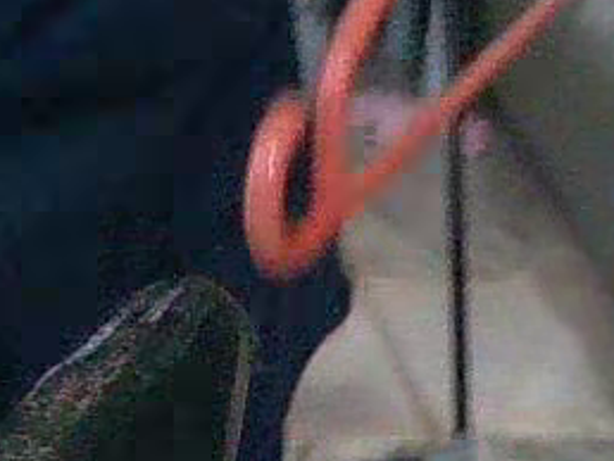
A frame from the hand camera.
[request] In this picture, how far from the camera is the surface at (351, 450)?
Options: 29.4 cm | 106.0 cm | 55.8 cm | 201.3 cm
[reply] 106.0 cm
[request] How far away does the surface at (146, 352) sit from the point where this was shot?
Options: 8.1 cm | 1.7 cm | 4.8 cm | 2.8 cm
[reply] 8.1 cm
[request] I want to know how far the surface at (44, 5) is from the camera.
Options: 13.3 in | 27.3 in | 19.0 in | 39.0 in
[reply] 13.3 in
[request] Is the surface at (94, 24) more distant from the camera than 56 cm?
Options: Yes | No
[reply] No
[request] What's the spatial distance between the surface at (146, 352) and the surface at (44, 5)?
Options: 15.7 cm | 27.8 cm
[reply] 27.8 cm
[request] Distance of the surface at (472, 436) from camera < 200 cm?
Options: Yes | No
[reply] Yes
